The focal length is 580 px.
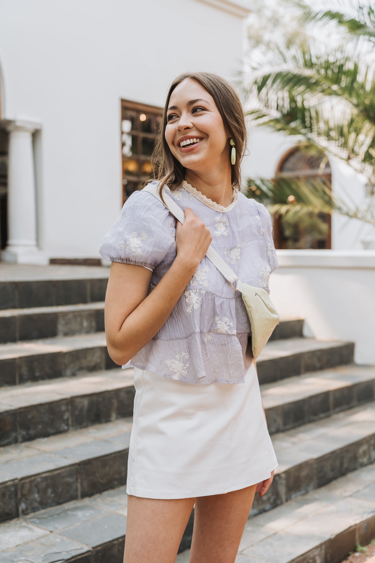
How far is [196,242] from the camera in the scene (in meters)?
1.38

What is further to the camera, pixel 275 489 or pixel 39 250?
pixel 39 250

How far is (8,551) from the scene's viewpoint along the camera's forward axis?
2.17m

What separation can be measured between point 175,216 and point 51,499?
68.0 inches

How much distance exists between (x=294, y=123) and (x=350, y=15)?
1.35 m

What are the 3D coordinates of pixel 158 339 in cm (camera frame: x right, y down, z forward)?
(-7, 14, 143)

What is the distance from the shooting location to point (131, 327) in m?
1.31

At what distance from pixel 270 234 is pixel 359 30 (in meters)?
5.80

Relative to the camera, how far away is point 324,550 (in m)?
2.69

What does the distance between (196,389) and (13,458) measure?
1.65 metres

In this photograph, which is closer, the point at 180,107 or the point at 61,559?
the point at 180,107

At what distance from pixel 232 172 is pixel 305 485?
90.5 inches

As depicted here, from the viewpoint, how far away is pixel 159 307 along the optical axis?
133 cm

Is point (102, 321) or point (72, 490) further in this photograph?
point (102, 321)

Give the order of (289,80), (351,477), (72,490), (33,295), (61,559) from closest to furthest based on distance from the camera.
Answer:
(61,559)
(72,490)
(351,477)
(33,295)
(289,80)

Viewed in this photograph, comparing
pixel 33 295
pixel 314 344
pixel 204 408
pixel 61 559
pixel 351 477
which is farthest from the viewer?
pixel 314 344

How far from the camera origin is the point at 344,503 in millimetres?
3174

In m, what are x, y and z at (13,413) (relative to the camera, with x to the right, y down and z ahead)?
(-0.87, 0.66, 2.87)

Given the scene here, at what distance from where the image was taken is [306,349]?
4852mm

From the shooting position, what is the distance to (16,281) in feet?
13.7

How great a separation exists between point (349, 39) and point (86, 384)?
534cm

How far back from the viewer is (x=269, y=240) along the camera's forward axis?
1.70 meters

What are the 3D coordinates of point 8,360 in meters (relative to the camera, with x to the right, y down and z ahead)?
(-1.02, 0.45, 3.30)
